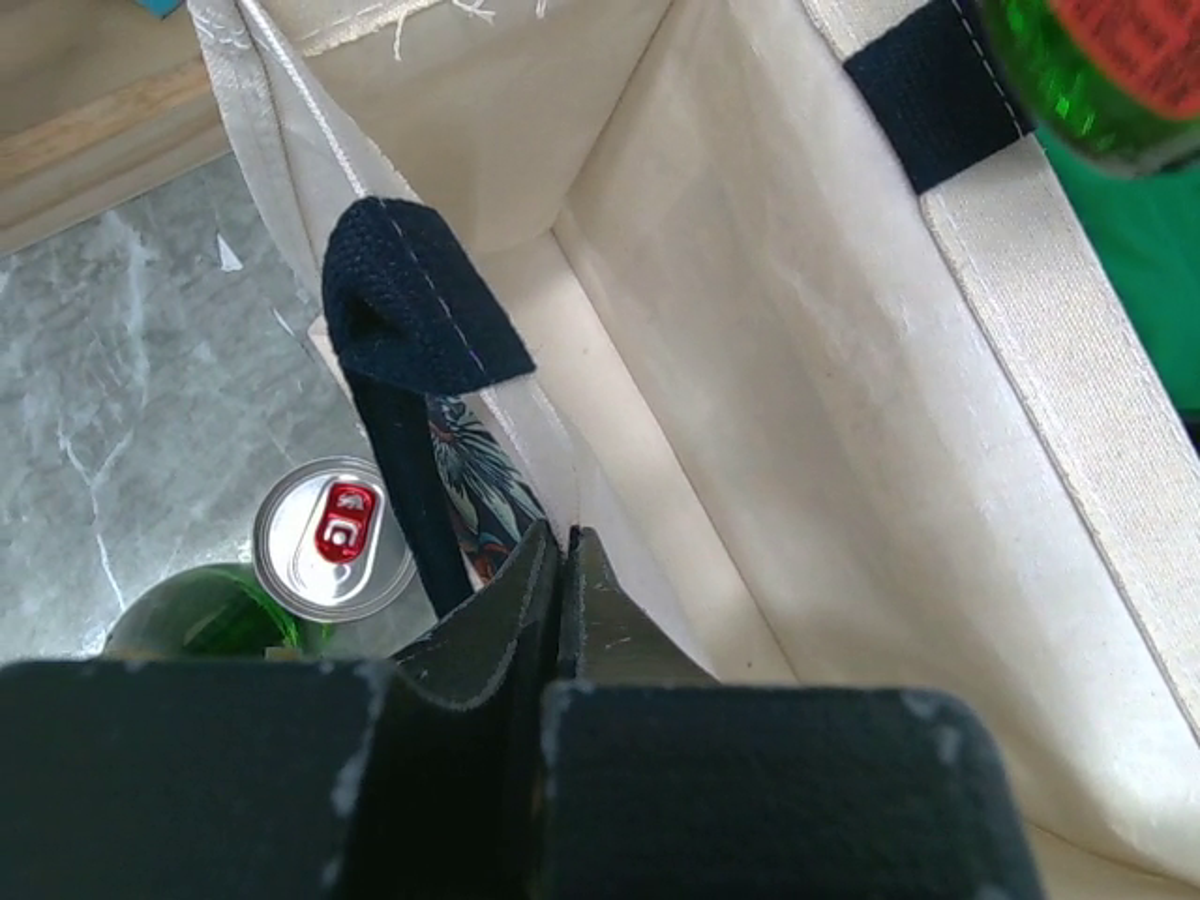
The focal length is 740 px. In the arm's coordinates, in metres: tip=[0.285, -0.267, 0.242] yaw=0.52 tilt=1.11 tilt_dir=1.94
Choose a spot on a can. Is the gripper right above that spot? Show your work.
Can: at (334, 563)
Where the gripper would land: (458, 578)
Gap right in the image ~ -0.050 m
Gap up in the image ~ -0.001 m
Image right, in the arm's axes = (cos(yaw), sin(yaw)) = (cos(0.52), sin(0.52)) = (0.868, 0.497)
Image up, in the arm's axes = (-sin(yaw), cos(yaw)) = (-0.497, 0.868)
Move = gap right * image right + gap up * image up = -0.050 * (0.868, 0.497) + (-0.001) * (-0.497, 0.868) = (-0.043, -0.026) m
New position = tip + move = (0.285, -0.267) + (-0.043, -0.026) = (0.242, -0.293) m
Length of the move = sqrt((-0.043)**2 + (-0.026)**2) = 0.050 m
Lined up (within 0.02 m)? 0.050 >= 0.02, so no
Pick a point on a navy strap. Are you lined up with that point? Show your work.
Navy strap: at (930, 85)
Where the gripper would land: (458, 578)
Gap right in the image ~ 0.079 m
Gap up in the image ~ 0.107 m
Image right, in the arm's axes = (cos(yaw), sin(yaw)) = (cos(0.52), sin(0.52)) = (0.868, 0.497)
Image up, in the arm's axes = (-sin(yaw), cos(yaw)) = (-0.497, 0.868)
Move = gap right * image right + gap up * image up = 0.079 * (0.868, 0.497) + 0.107 * (-0.497, 0.868) = (0.015, 0.132) m
New position = tip + move = (0.285, -0.267) + (0.015, 0.132) = (0.300, -0.135) m
Length of the move = sqrt(0.015**2 + 0.132**2) = 0.133 m
Lined up (within 0.02 m)? 0.133 >= 0.02, so no
